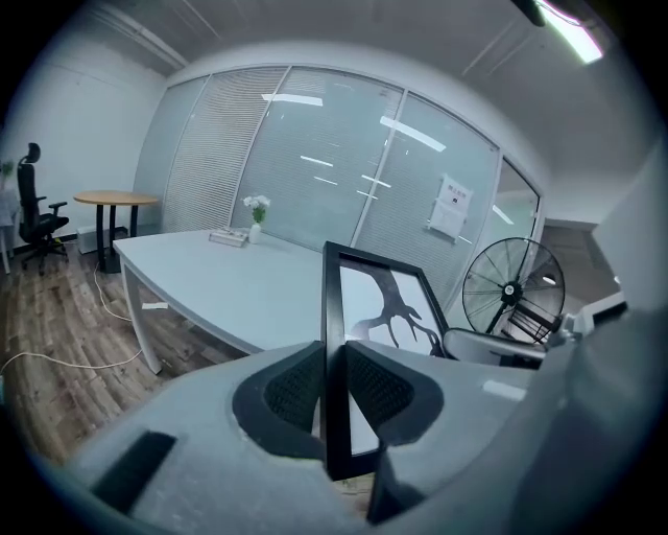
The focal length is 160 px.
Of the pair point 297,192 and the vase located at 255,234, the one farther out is point 297,192.
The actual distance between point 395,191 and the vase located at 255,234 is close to 1.06 m.
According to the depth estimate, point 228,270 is 0.49 m from the camera.
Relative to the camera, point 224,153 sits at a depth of 1.09 m.
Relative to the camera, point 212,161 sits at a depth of 1.11 m.
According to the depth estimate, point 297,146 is 1.07 m from the camera.
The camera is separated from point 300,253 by 1.02 m.
